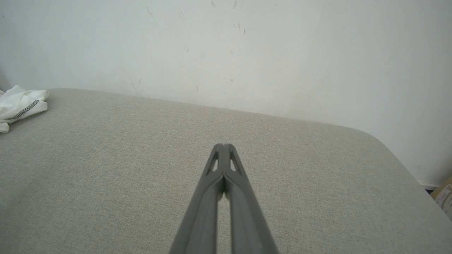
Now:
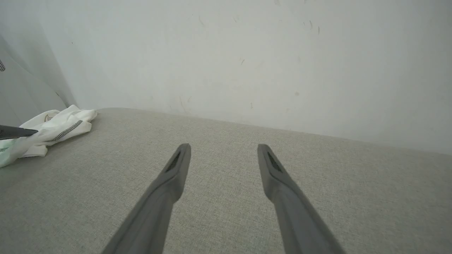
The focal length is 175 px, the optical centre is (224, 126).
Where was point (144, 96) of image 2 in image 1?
[93, 76]
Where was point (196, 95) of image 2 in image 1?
[147, 78]
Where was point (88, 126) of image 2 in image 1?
[44, 105]
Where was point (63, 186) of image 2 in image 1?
[39, 151]
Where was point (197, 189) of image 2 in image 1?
[152, 145]
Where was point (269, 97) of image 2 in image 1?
[210, 82]
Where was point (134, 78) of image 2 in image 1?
[80, 58]
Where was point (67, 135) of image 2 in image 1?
[26, 113]
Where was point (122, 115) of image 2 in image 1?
[75, 95]
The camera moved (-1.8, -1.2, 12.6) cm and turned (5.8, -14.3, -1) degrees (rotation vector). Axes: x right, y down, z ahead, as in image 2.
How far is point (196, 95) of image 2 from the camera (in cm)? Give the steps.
In image 1: (147, 78)
Lens distortion: small
Corrected for the turn = (147, 78) rotated by (-5.8, 14.3, 1) degrees = (197, 99)
Parallax in y = 99 − 95 = 4 px, too small to triangulate
Depth ≈ 61.9 cm
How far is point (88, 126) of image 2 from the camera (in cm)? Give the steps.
In image 1: (44, 105)
Lens distortion: too large to triangulate
Depth ≈ 39.0 cm
